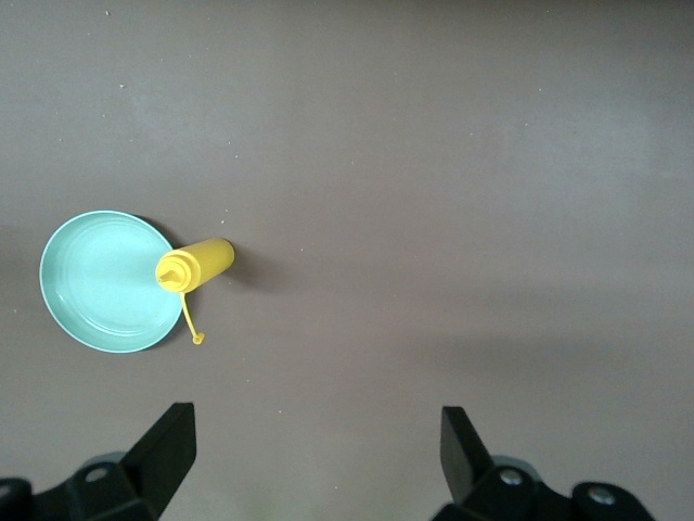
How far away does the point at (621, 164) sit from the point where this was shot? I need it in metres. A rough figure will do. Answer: 0.55
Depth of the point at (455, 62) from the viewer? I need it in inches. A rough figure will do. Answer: 21
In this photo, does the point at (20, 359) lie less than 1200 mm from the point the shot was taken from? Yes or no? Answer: yes
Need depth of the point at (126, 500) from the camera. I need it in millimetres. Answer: 95
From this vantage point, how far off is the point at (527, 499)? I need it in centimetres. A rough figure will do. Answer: 10
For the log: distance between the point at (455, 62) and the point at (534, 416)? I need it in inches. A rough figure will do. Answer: 20
